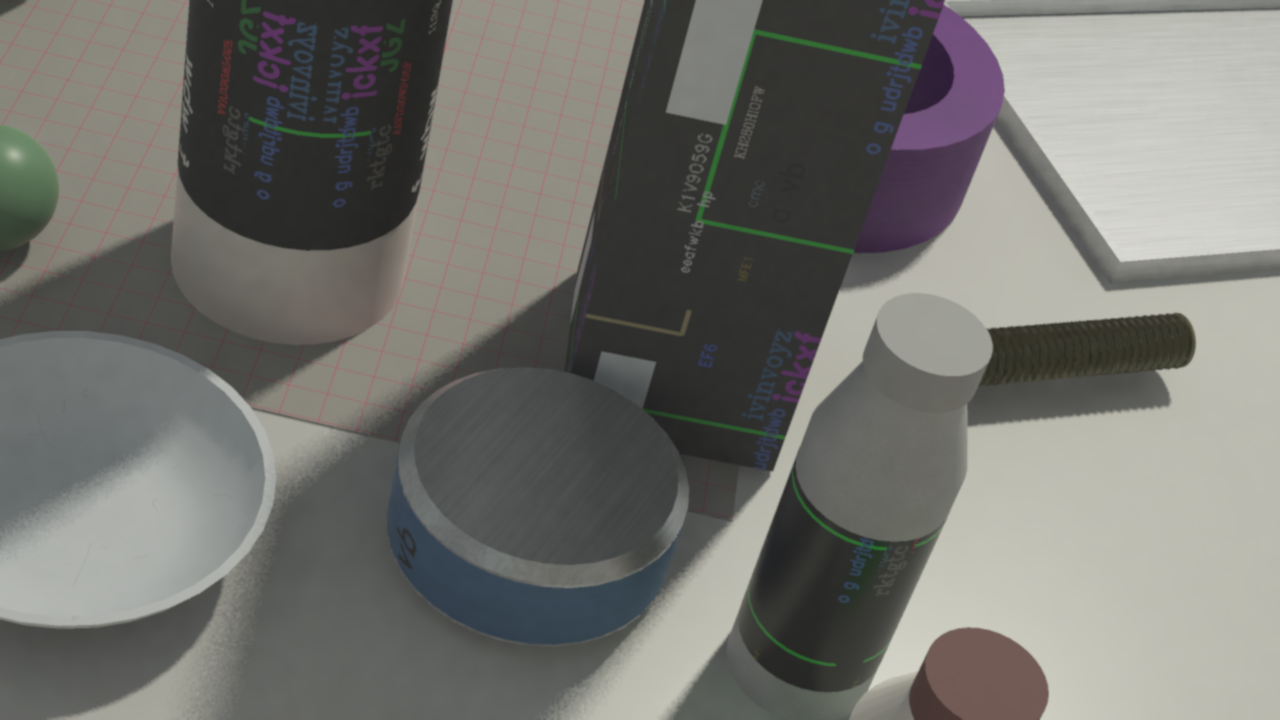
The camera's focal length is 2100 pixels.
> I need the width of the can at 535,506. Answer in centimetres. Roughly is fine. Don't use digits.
Eight centimetres
